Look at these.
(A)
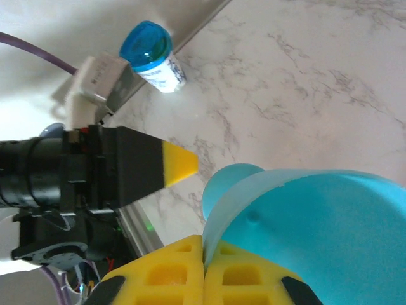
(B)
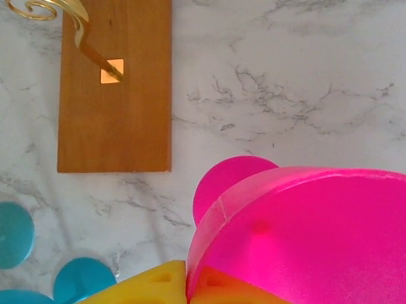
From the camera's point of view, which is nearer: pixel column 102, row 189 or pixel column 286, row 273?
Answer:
Pixel column 286, row 273.
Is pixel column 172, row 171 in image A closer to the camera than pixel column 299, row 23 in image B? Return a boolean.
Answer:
True
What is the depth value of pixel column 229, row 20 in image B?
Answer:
Around 34.9 cm.
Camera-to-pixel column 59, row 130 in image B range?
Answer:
Around 34.3 cm.
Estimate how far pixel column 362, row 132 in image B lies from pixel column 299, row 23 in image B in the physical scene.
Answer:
Around 12.5 cm.
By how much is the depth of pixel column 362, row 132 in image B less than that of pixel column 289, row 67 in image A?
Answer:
9.3 cm.
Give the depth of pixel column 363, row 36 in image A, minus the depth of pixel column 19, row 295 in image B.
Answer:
15.4 cm.
